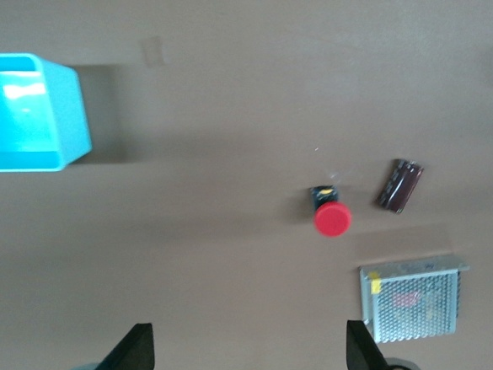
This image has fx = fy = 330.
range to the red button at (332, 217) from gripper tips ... 19.5 centimetres
